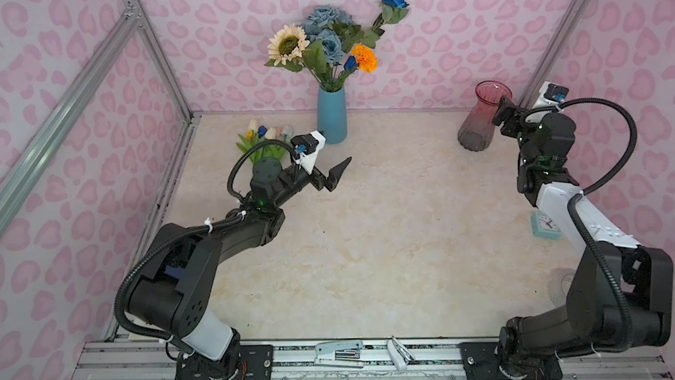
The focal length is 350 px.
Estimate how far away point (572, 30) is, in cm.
99.6
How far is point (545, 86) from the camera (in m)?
0.734
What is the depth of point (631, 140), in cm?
61.3
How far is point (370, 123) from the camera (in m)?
1.203
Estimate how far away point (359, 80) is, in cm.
116.9
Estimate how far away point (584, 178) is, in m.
0.989
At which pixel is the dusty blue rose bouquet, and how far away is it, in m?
(335, 43), 0.888 m
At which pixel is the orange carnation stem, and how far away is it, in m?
(367, 60), 0.869 m
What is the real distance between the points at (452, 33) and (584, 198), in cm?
62.7
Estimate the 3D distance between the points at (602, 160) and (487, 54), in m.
0.432
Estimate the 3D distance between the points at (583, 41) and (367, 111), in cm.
66.1
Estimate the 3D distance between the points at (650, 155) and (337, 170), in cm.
70.6
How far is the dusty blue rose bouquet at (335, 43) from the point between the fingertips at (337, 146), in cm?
26.7
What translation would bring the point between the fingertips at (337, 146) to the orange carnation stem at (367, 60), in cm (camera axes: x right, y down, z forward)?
7.4, -21.1, 4.5
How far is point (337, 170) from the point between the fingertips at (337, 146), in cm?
8.3
